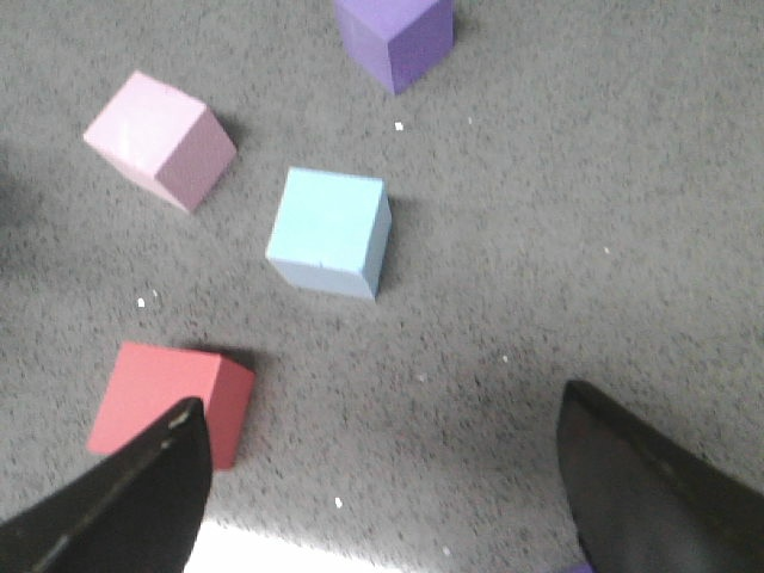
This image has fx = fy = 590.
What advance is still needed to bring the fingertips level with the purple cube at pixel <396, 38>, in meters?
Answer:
Close to 0.320 meters.
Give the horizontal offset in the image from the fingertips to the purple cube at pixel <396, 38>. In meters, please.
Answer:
0.007 meters right or so.
